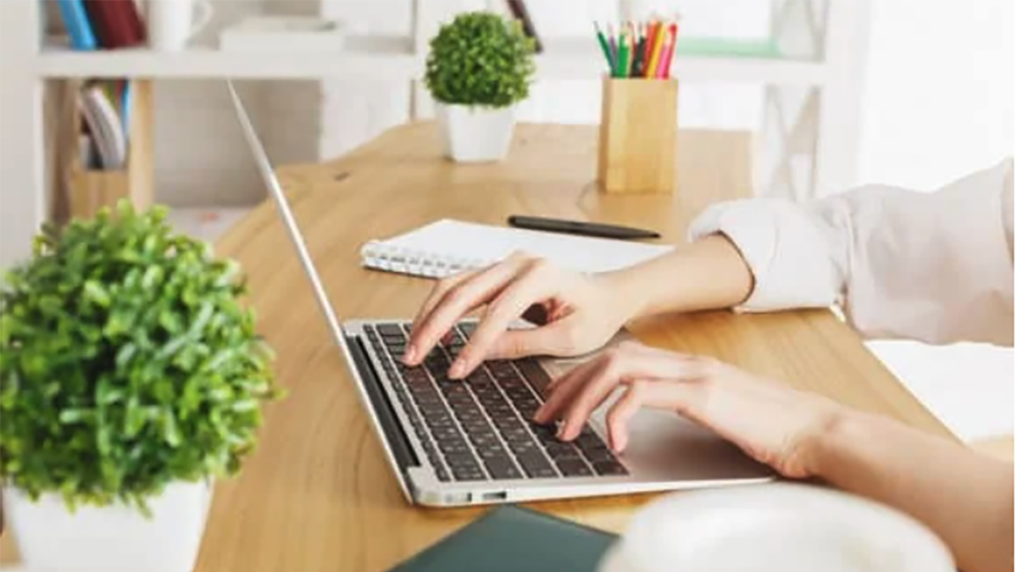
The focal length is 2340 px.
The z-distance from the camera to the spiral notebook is 1.97 metres.
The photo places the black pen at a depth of 2.06 metres.
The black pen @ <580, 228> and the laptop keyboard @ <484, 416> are 0.54 metres apart.
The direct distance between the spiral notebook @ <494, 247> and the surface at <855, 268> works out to 0.30 metres.
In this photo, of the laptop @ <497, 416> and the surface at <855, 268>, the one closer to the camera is the laptop @ <497, 416>.
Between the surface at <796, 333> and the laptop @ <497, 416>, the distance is 0.34 metres.
